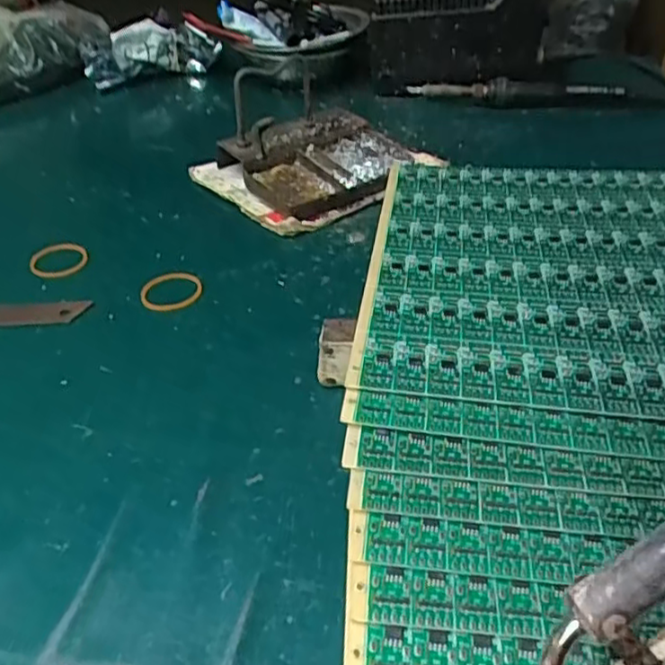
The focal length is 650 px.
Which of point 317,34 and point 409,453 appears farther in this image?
point 317,34

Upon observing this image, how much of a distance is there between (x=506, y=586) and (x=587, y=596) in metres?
0.04

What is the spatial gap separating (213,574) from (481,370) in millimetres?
120

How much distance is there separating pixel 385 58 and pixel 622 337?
422mm

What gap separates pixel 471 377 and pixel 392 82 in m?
0.44

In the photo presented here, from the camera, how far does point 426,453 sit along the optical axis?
0.705ft

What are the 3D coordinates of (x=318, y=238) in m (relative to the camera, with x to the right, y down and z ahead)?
(-0.009, -0.059, 0.412)

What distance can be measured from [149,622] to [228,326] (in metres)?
0.16

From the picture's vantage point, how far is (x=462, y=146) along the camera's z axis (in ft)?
1.69

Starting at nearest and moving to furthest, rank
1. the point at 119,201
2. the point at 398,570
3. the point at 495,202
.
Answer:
the point at 398,570, the point at 495,202, the point at 119,201

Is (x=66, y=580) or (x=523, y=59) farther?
(x=523, y=59)

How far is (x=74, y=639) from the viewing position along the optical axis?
21.4 cm

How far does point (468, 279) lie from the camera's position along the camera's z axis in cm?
28.8

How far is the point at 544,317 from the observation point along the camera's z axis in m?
0.26

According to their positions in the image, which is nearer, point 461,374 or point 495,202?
point 461,374

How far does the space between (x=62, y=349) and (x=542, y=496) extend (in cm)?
24.0

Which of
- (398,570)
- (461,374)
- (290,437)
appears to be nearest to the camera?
(398,570)

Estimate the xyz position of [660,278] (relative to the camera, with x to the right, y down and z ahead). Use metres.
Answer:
(0.142, -0.023, 0.283)

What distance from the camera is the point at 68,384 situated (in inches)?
12.16

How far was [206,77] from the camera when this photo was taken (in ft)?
2.14

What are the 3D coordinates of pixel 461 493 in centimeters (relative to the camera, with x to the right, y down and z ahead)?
(4.1, 5.1, 20.5)

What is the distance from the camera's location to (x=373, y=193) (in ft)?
1.45

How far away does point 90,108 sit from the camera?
63.0cm
